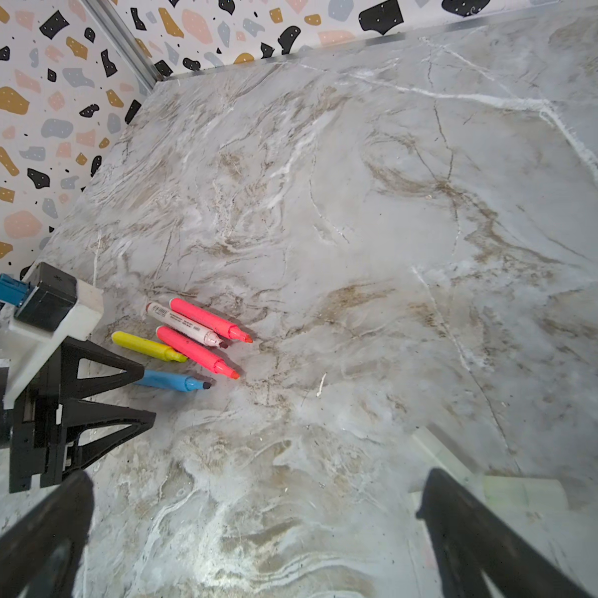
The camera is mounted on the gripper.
Are the gripper fingertips closer than 26 inches to the blue pen located at 154,378? Return a boolean.
True
I need to know which of the yellow pen located at 128,341 and the neon pink pen located at 184,308 is closer to the gripper fingertips.
The nearer one: the neon pink pen.
